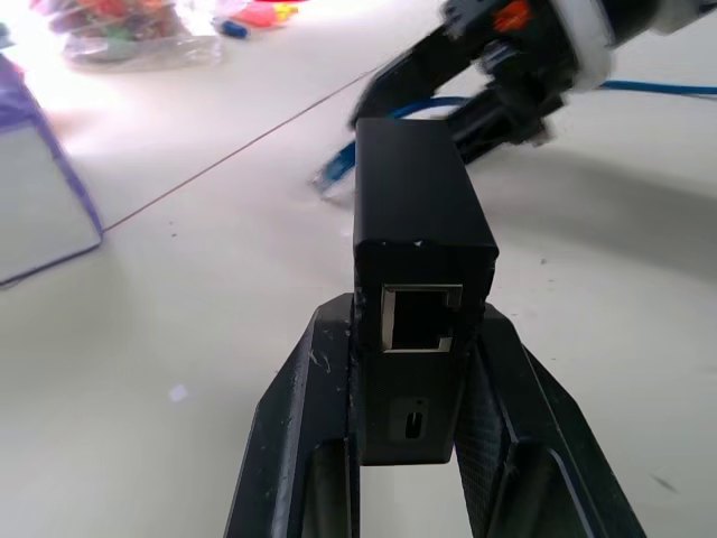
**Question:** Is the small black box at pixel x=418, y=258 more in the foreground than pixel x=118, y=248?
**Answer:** yes

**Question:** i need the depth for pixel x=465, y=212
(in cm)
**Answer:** about 7.1 centimetres

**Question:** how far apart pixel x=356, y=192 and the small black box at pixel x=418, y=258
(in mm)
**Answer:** about 18 millimetres

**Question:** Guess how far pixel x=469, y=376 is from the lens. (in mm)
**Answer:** about 76 millimetres

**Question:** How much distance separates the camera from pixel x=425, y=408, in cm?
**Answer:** about 7.9 centimetres

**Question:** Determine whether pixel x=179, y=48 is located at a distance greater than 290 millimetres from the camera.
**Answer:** yes

